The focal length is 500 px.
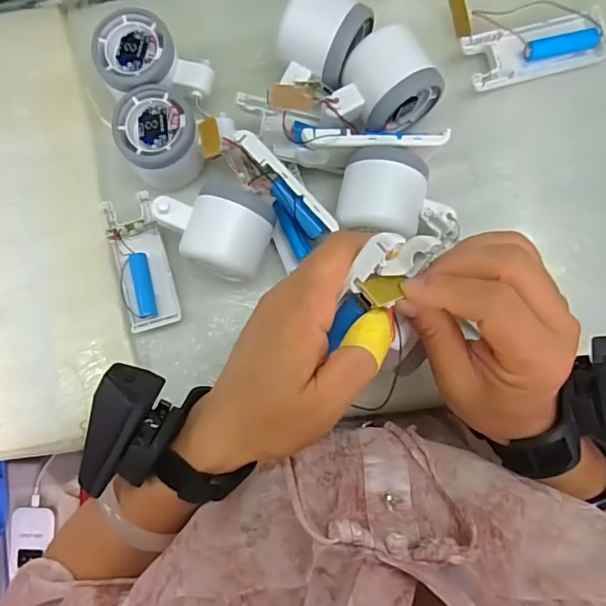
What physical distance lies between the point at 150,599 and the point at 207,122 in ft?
1.012

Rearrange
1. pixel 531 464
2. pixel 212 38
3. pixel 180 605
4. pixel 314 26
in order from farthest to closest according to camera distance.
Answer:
1. pixel 212 38
2. pixel 314 26
3. pixel 531 464
4. pixel 180 605

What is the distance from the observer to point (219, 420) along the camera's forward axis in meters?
0.251

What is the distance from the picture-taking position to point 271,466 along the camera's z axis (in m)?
0.301

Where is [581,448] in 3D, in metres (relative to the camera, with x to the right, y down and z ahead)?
(0.164, 0.086, 0.298)

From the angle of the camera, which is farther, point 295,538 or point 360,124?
point 360,124

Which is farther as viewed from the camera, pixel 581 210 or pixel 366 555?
pixel 581 210

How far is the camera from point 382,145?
1.173 feet

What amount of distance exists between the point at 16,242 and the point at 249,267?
19.6 cm

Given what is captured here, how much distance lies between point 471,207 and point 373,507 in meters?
0.235

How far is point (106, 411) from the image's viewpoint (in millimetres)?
246

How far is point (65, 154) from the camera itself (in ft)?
1.331

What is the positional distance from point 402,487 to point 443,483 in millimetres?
23

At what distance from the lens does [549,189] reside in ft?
1.294

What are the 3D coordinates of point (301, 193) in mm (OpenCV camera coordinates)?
(-1, -74, 355)

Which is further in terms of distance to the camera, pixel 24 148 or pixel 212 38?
pixel 212 38

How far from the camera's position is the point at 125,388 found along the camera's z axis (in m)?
0.242

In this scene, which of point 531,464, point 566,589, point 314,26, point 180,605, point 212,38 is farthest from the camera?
point 212,38

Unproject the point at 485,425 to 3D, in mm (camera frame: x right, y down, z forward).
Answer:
(100, 68, 276)

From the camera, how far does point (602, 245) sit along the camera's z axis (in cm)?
39.2

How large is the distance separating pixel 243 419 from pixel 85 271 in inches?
8.78

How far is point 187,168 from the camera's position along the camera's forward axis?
1.319ft

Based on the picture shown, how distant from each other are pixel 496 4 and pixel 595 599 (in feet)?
1.338
